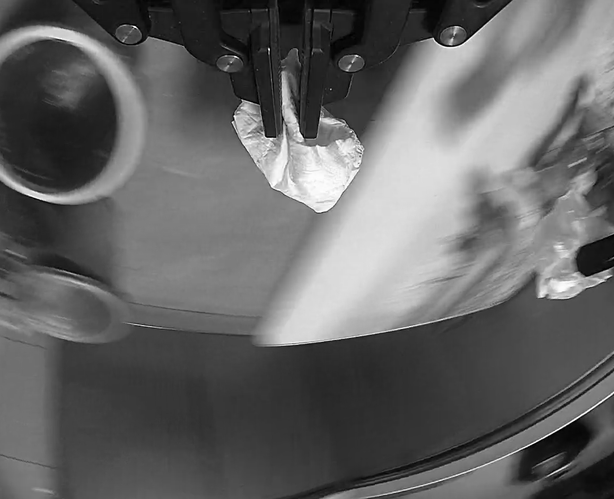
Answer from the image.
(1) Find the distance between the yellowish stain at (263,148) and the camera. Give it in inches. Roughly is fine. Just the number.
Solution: 5
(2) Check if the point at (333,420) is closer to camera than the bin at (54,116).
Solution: No
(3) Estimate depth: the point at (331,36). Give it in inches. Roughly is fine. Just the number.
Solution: 3
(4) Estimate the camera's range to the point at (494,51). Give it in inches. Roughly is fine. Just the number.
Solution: 6
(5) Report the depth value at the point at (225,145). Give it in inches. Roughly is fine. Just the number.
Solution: 26
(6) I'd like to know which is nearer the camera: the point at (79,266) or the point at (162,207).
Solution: point at (79,266)
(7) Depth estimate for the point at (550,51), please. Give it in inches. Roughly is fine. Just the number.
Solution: 7
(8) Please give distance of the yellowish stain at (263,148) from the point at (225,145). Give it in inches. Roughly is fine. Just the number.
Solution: 23
